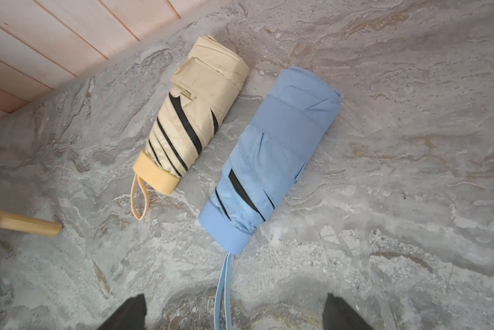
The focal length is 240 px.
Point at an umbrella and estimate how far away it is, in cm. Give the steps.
Location: (208, 81)
Endpoints: (156, 117), (205, 146)
Apparent size = √((205 - 156)² + (146 - 117)²) = 57 px
Actual size ≈ 5.7 cm
Distance from the camera = focal length · actual size / apparent size = 240 · 5.7 / 57 = 24.0 cm
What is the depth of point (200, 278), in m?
0.25
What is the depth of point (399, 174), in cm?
19.5
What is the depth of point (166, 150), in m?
0.25
